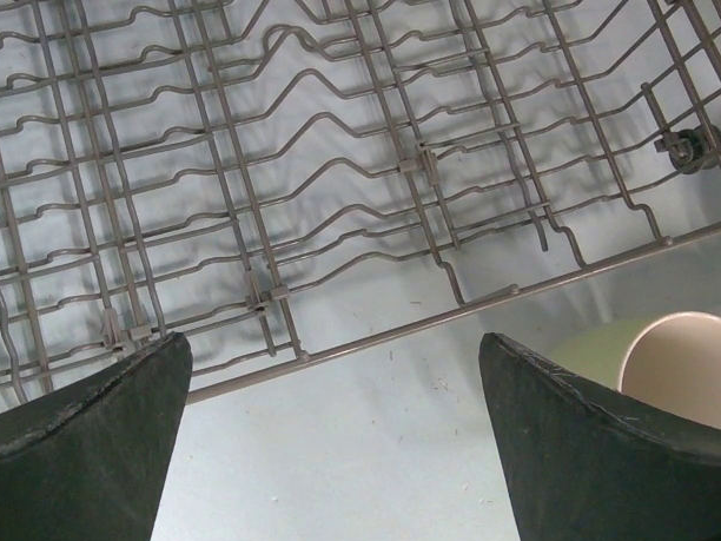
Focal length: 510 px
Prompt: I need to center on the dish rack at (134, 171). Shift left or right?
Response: left

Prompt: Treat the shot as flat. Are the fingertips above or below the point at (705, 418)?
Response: above

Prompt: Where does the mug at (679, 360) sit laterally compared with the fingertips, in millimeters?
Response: right by 184

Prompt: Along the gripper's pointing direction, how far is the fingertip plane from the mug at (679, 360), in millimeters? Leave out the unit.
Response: 56

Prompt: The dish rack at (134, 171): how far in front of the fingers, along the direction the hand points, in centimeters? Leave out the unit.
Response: 17

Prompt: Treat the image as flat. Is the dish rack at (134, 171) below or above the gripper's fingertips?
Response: above

